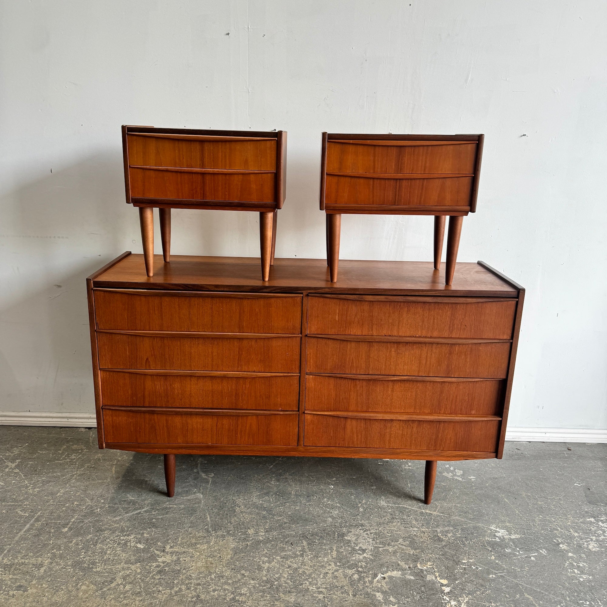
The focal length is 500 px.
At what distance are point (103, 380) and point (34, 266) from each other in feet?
2.60

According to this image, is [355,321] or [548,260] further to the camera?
[548,260]

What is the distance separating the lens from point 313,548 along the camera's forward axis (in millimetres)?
1689

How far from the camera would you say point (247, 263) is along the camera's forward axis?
80.4 inches

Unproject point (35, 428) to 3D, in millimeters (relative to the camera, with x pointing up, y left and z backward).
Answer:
(-601, 1286, -2393)

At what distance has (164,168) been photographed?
1.66 metres

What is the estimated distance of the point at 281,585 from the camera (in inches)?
60.5

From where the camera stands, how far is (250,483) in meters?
2.03

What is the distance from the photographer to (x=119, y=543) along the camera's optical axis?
1.69 metres

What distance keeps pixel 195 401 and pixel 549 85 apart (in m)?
1.87

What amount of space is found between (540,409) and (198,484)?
161 cm

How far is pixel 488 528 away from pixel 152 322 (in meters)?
1.41

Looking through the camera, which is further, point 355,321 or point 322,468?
point 322,468

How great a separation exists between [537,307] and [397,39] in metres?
1.30

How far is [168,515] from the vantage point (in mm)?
1829

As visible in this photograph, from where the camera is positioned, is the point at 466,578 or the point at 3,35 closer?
the point at 466,578

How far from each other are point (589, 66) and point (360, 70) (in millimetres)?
917

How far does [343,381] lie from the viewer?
5.86 ft

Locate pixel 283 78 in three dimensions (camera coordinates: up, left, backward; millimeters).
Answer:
(911, 82, -2021)

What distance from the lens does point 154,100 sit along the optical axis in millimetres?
2047

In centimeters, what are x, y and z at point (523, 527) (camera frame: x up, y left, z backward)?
(-81, -80, -181)
